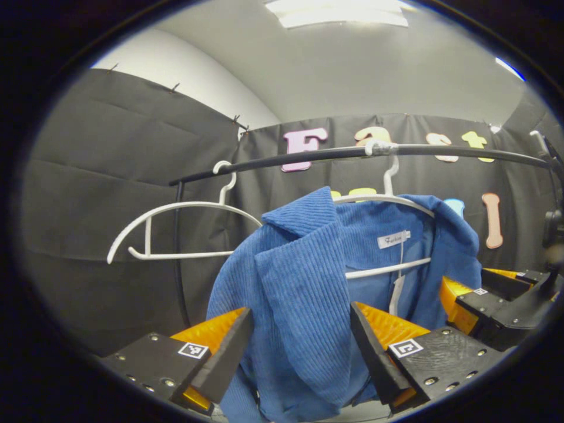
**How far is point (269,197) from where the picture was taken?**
107.8 centimeters

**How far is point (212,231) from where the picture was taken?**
106.4 centimeters

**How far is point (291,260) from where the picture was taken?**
13.7 centimeters

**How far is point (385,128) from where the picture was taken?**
89.3 centimeters

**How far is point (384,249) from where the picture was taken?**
21.2 centimeters

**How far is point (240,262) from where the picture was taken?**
15.3 centimeters

